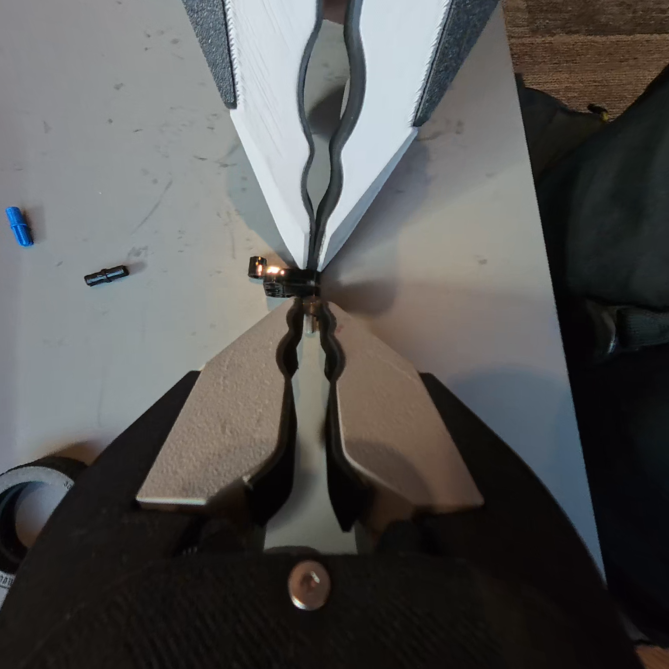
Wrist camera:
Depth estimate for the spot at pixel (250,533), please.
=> The depth is 2.8in.
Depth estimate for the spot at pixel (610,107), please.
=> The depth is 40.5in.
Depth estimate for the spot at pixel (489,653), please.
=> The depth is 1.7in.
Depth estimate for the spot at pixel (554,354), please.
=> The depth is 6.5in.
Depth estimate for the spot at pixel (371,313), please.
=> The depth is 6.2in.
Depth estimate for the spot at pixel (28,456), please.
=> The depth is 5.2in.
